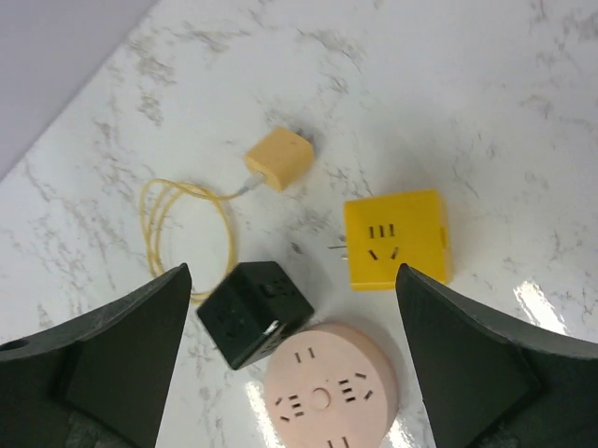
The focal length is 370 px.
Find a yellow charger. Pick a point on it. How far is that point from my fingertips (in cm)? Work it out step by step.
Where the fingertips would meet: at (292, 275), depth ≈ 14.9 cm
Yellow charger: at (277, 158), depth ≈ 29.1 cm
Ahead = object depth - fingertip depth = 29.1 - 14.9 = 14.2 cm
Right of the fingertips ≈ -1.3 cm
Down from the fingertips ≈ -7.4 cm
Distance = √(ahead² + right² + down²) = √(14.2² + (-1.3)² + (-7.4)²) = 16.1 cm
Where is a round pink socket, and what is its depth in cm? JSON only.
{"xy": [326, 392], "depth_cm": 26.8}
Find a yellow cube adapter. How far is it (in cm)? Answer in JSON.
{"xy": [394, 241], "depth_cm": 22.1}
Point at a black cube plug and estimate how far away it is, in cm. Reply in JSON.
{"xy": [257, 313], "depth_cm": 26.4}
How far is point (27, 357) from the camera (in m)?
0.063
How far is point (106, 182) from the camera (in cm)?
44.9
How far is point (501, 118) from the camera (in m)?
0.252
